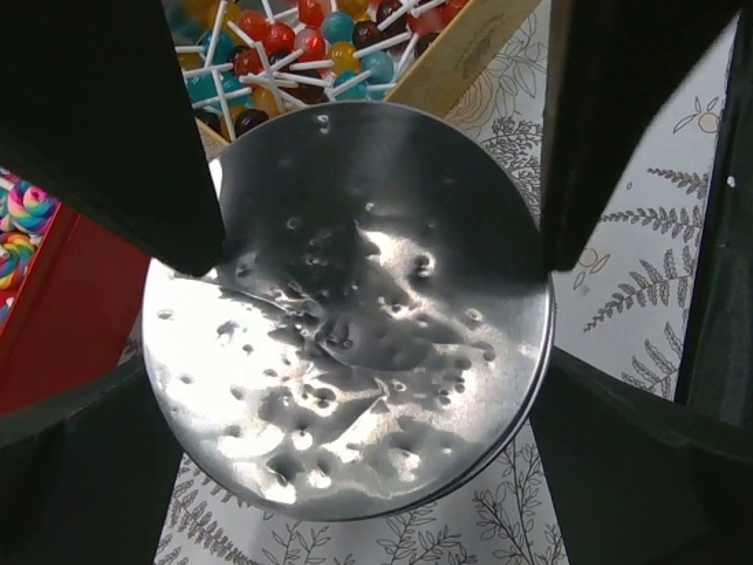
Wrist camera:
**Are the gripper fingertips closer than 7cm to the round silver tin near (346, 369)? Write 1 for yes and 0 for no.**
1

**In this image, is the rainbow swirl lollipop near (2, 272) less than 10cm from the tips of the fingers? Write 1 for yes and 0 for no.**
0

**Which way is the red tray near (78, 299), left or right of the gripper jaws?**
Left.

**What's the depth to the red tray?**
19cm.

